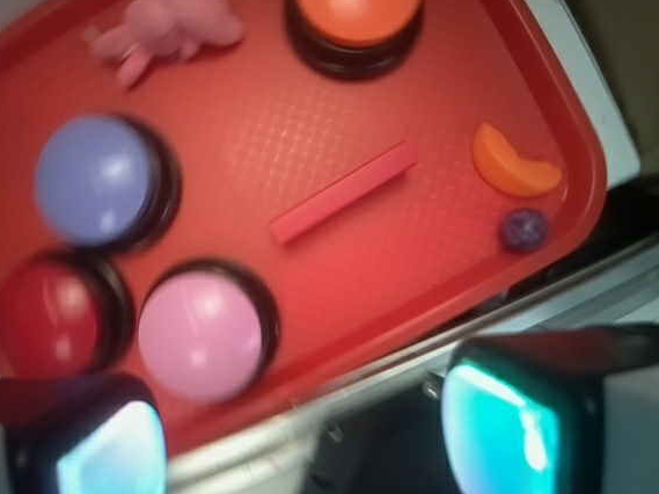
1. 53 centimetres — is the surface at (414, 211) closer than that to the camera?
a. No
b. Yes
b
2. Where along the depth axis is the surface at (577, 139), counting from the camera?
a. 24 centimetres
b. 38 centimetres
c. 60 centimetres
a
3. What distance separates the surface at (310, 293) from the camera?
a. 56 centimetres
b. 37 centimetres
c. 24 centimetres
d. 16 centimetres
c
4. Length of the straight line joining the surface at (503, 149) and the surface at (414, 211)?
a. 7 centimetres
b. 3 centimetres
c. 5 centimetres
a
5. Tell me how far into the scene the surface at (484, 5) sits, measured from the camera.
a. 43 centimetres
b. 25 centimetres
b
